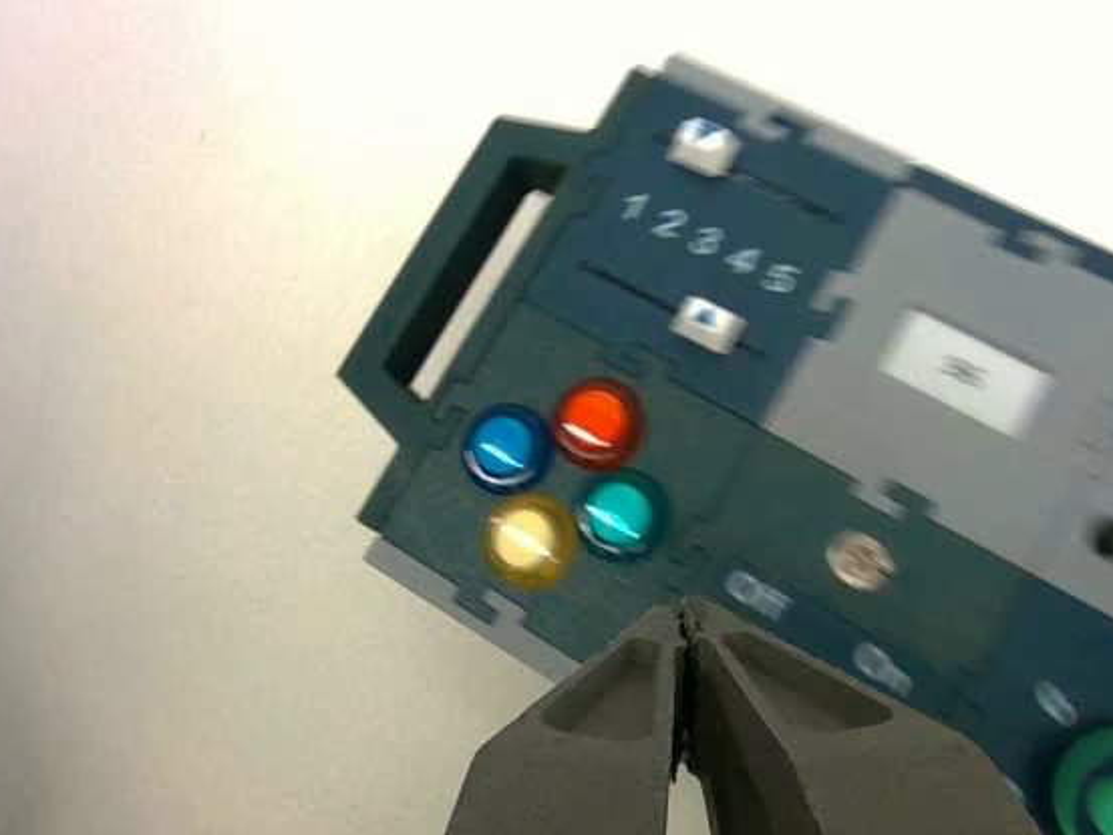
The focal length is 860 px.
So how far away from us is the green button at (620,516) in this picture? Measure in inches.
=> 11.0 in
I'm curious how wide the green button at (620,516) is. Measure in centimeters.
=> 2.7 cm
